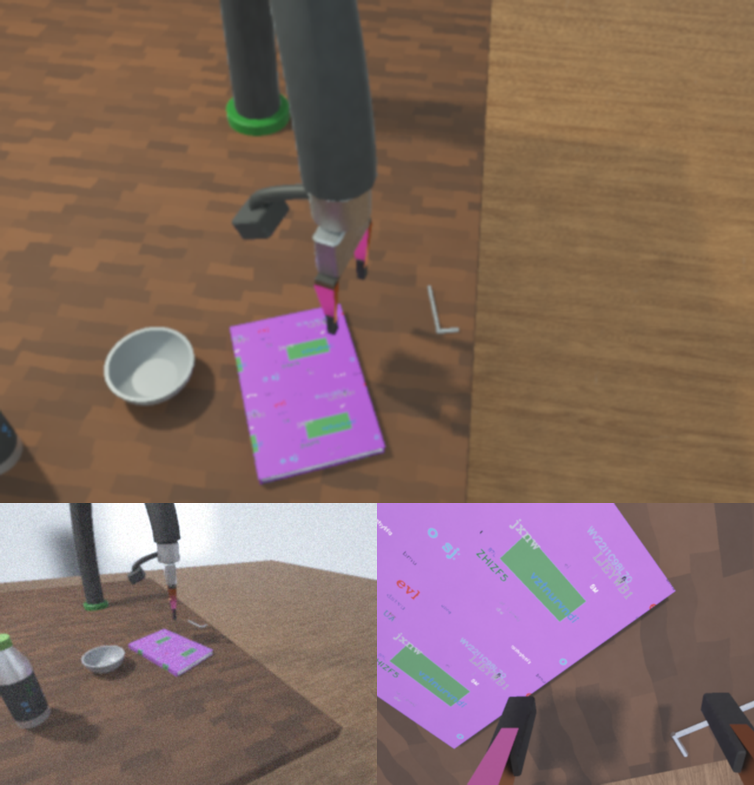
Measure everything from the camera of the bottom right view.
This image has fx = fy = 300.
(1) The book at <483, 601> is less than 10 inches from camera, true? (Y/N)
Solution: Y.
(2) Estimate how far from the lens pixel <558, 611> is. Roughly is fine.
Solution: 7 inches.
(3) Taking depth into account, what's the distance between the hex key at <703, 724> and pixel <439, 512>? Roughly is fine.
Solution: 8 inches.
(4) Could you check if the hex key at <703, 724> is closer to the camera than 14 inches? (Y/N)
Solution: Y.
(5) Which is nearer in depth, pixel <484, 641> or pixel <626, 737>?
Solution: Pixel <484, 641>.
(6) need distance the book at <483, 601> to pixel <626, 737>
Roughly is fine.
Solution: 6 inches.
